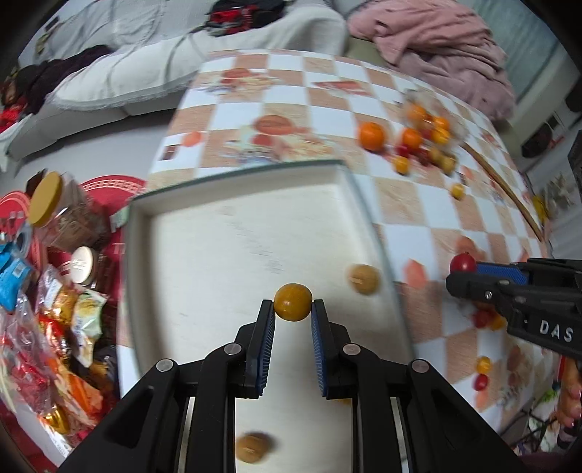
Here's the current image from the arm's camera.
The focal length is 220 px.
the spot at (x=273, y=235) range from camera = 202 mm
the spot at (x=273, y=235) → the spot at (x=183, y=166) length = 136 mm
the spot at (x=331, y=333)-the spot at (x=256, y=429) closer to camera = The spot at (x=331, y=333)
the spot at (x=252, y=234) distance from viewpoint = 200 mm
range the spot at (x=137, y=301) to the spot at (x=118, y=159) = 1181 mm
